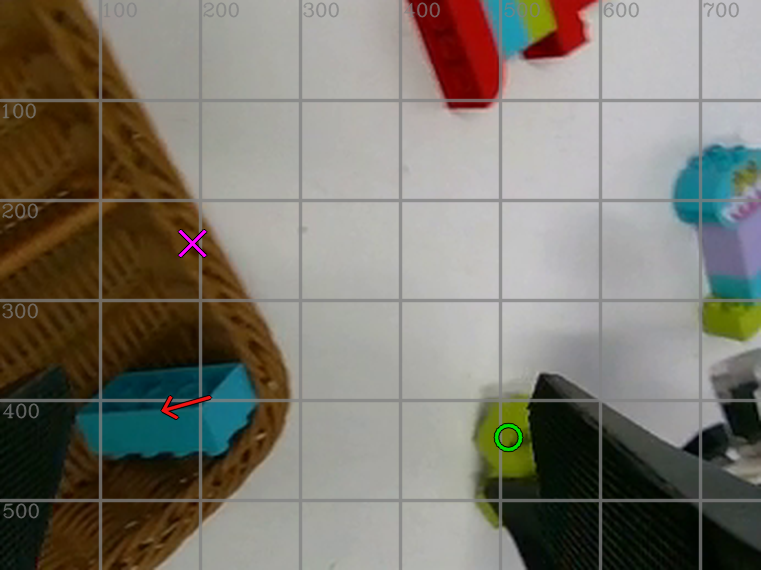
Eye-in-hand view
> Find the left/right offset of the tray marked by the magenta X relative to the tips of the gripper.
left by 0.047 m
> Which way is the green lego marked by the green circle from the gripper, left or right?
right
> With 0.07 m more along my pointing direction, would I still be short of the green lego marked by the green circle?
yes
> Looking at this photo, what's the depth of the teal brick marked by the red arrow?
0.321 m
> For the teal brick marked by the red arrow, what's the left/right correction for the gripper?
left by 0.058 m
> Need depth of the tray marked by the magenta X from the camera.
0.319 m
